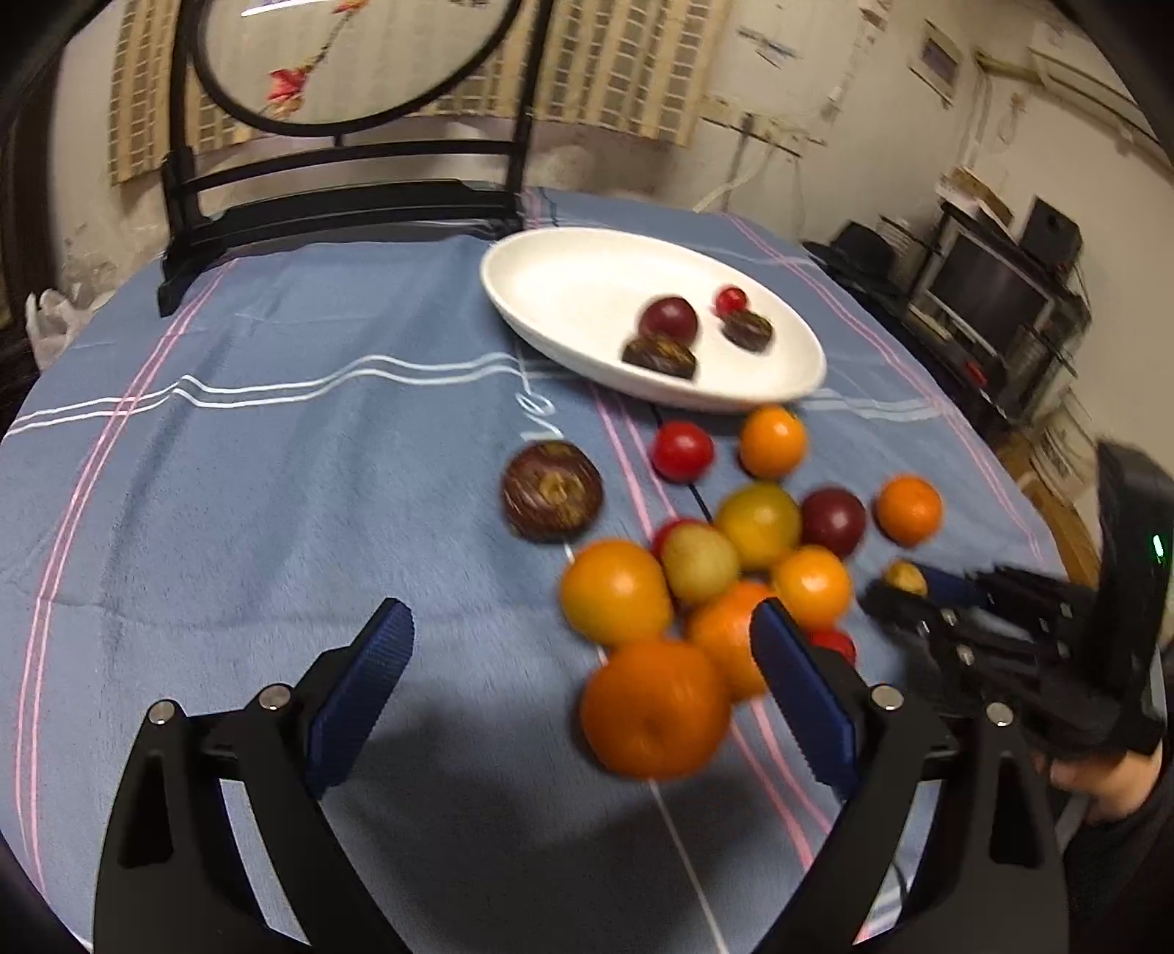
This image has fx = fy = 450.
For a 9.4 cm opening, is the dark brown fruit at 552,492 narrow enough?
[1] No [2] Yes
2
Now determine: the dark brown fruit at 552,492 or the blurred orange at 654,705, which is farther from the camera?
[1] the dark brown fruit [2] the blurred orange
1
